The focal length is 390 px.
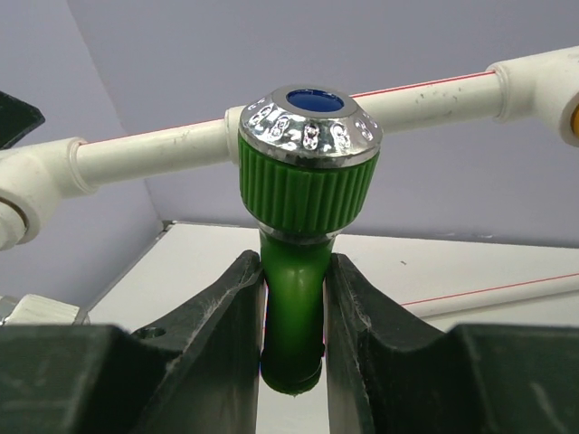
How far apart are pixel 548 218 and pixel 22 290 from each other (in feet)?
2.900

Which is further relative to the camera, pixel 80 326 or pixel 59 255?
pixel 59 255

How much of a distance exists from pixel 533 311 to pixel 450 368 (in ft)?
1.992

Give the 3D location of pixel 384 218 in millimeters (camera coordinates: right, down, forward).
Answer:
(183, 2, 742)

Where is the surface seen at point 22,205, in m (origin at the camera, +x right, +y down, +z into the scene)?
(-0.133, -0.006, 0.196)

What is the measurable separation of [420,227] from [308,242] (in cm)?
66.1

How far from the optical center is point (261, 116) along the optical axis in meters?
0.098

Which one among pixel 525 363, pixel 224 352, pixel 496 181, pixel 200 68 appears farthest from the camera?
pixel 200 68

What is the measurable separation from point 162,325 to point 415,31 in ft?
1.924

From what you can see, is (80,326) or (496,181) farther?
(496,181)

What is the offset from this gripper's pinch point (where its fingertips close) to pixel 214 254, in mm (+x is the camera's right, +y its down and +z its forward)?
(-151, 58, 640)

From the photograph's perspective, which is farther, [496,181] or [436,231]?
[436,231]

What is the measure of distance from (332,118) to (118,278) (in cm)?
81.6

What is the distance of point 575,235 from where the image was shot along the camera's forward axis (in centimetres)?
63.1

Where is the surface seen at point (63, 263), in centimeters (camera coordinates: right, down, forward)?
(-41.3, 8.5, 72.4)

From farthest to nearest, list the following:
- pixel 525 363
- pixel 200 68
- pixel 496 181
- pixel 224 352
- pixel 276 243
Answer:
pixel 200 68, pixel 496 181, pixel 276 243, pixel 224 352, pixel 525 363

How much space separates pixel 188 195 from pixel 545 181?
69.4cm

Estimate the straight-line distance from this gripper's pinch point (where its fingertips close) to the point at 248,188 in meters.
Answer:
0.052

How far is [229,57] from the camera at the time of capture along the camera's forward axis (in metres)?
0.668

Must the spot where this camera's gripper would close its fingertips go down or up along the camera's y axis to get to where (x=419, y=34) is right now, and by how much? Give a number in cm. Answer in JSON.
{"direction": "up", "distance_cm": 27.8}

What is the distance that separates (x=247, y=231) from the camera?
836 mm

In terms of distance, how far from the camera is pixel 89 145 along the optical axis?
0.220m

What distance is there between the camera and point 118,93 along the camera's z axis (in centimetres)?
79.1

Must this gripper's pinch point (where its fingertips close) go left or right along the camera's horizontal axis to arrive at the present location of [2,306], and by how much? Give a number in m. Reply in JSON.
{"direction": "left", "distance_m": 0.117}

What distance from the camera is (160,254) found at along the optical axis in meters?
0.825

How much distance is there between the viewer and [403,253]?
0.687 meters

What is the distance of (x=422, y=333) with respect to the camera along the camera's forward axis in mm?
74
